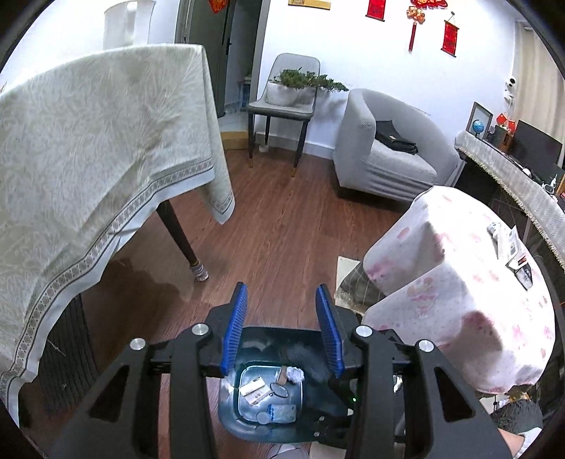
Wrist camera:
depth of the pink-patterned covered seat located at (459, 300): 0.201 m
the surface at (272, 176) vs the grey armchair located at (388, 151) farther: the surface at (272, 176)
distance from the plant located at (282, 102) to the dark leg located at (180, 240): 1.097 m
